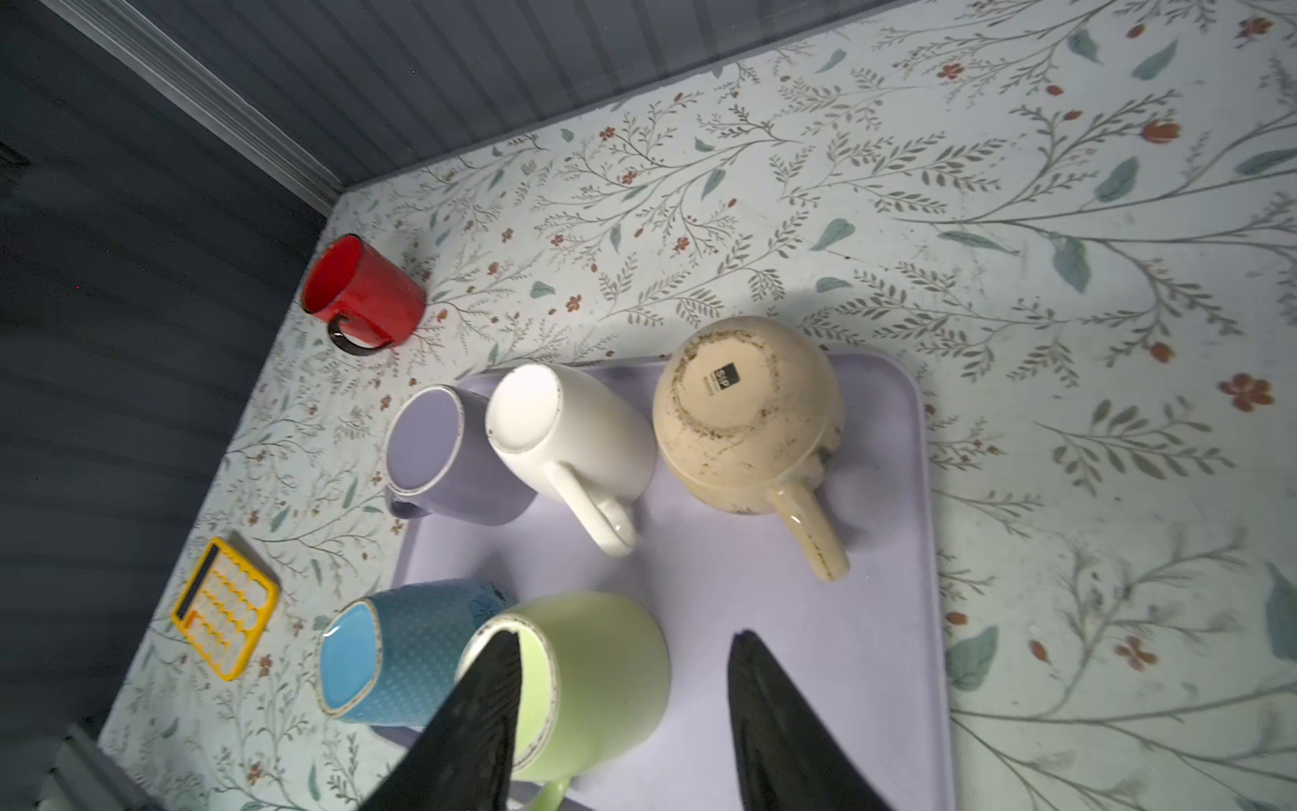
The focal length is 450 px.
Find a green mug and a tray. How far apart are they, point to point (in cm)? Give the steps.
Green mug: at (603, 668), depth ≈ 21.8 cm
Tray: at (877, 632), depth ≈ 23.2 cm
Gap in the image plane ≈ 14.0 cm
Depth gap = 23.2 - 21.8 = 1.4 cm
Distance = sqrt(gap in the image plane^2 + depth gap^2) = sqrt(14.0^2 + 1.4^2) = 14.1 cm
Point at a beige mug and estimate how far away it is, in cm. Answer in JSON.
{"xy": [747, 401], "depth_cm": 21.4}
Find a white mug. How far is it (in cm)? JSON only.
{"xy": [575, 434], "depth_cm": 25.1}
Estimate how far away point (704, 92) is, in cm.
43.7
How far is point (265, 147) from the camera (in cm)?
68.5
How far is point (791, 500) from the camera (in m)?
0.213
